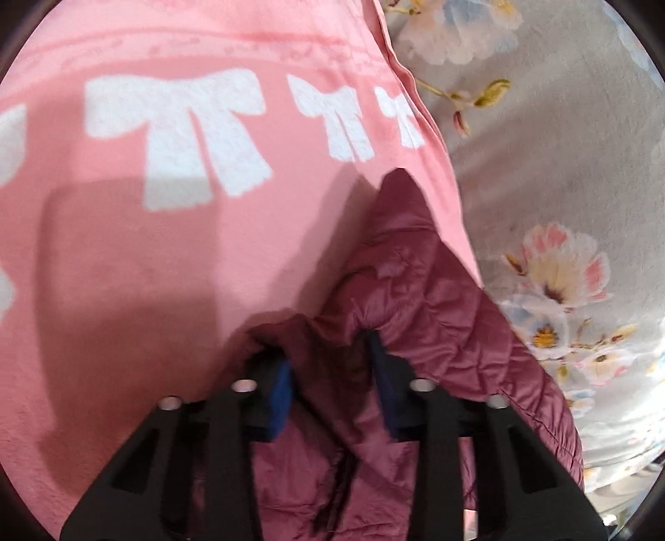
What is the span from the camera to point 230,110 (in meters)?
0.12

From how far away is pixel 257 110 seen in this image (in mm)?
131

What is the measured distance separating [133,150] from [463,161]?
0.42 m

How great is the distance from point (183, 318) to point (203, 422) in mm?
41

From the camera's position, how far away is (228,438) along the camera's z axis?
54 mm

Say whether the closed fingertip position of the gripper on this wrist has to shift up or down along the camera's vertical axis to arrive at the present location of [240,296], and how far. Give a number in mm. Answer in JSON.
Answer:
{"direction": "up", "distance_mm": 23}

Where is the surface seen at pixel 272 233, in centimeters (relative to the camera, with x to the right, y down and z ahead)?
(-3.1, -1.9, 12.9)

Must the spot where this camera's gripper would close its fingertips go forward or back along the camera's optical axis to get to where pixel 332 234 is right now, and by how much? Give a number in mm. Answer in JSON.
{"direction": "forward", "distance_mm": 37}

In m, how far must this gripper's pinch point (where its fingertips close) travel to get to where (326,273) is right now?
0.04

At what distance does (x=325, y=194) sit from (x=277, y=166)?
43 millimetres

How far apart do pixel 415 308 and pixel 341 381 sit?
0.224 feet

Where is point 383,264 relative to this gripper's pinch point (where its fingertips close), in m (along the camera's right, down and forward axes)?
(0.030, -0.038, 0.013)

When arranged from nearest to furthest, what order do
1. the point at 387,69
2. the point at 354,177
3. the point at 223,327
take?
the point at 223,327
the point at 354,177
the point at 387,69

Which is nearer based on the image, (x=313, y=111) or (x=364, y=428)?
(x=364, y=428)

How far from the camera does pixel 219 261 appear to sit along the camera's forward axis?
0.10 metres

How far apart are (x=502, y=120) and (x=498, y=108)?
1.9 centimetres

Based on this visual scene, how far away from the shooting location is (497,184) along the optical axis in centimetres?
32.7

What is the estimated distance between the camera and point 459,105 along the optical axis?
294mm

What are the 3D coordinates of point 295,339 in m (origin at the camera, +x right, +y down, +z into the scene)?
(-0.015, 0.029, 0.105)

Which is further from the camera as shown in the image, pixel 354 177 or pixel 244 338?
pixel 354 177

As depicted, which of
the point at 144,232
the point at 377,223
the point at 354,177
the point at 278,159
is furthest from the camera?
the point at 354,177

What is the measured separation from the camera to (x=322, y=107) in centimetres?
18.4

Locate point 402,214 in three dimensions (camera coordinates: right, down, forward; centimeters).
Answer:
(4.8, -3.8, 16.8)

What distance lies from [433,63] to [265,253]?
1.274 feet

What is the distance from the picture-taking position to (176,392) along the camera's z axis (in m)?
0.07

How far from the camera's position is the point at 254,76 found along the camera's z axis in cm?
13.0
